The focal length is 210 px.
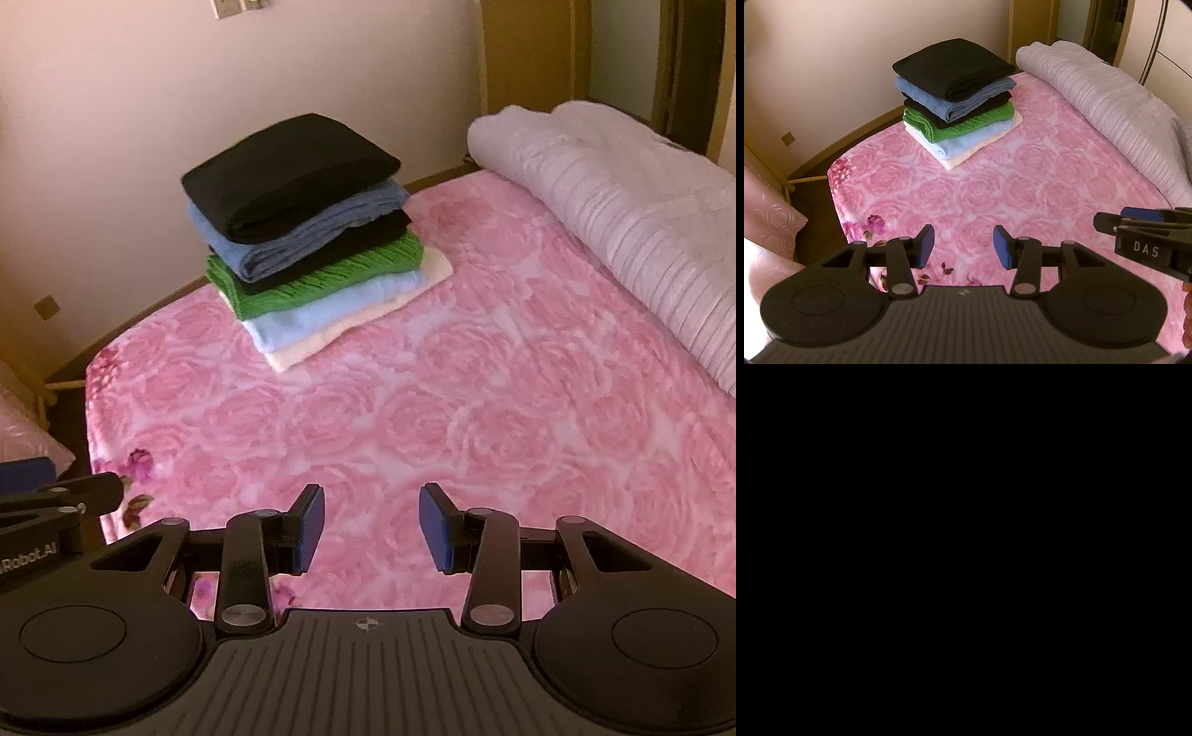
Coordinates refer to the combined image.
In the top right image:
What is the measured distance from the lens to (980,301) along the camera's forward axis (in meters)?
0.055

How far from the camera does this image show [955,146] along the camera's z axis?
534 mm

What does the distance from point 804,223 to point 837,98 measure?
2.776 feet

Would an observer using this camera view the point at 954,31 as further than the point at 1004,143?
Yes

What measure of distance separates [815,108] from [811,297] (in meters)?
1.489

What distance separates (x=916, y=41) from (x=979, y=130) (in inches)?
44.33

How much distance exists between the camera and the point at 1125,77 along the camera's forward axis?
0.756 metres

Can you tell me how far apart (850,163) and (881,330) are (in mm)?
643

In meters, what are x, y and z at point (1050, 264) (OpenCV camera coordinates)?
(0.043, 0.042, 0.091)

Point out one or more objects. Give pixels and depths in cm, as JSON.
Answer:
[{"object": "pink blanket", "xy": [996, 178], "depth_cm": 56.5}]

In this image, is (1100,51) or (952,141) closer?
(952,141)

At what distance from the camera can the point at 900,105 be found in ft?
5.009

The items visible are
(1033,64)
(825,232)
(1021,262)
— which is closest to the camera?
(1021,262)

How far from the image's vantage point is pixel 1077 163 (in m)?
0.592

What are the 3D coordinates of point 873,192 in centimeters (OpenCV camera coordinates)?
(-24.7, 3.9, 52.8)

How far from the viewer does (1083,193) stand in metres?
0.532

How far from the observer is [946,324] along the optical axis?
0.148 feet

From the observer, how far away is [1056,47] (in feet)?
2.925
